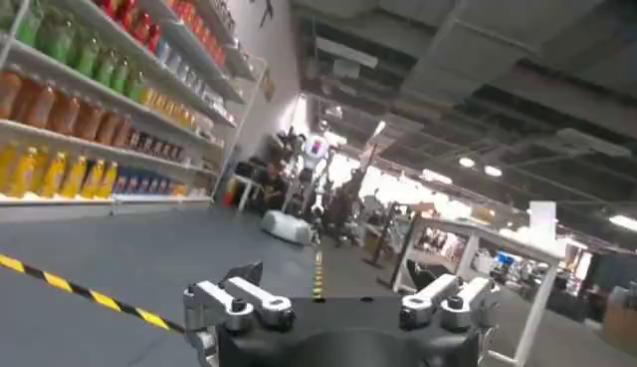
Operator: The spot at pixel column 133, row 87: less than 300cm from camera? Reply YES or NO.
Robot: YES
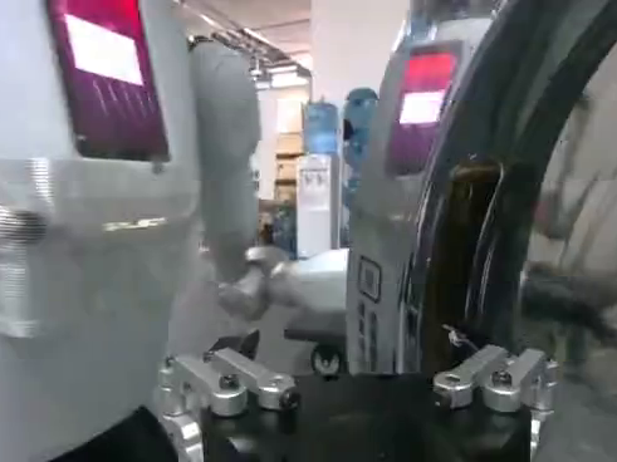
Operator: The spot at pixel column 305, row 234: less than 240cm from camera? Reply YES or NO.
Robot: NO
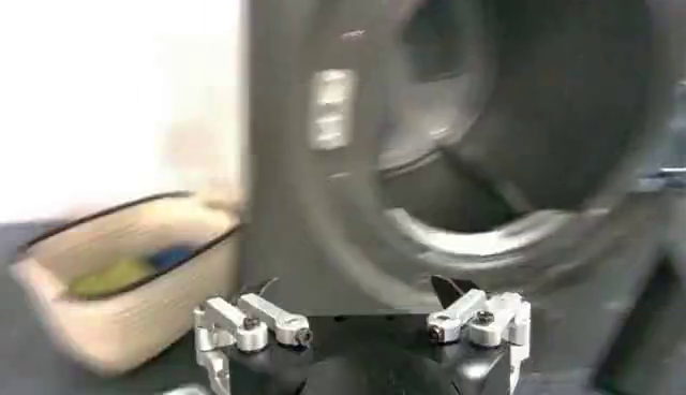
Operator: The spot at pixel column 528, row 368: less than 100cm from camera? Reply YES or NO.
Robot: YES
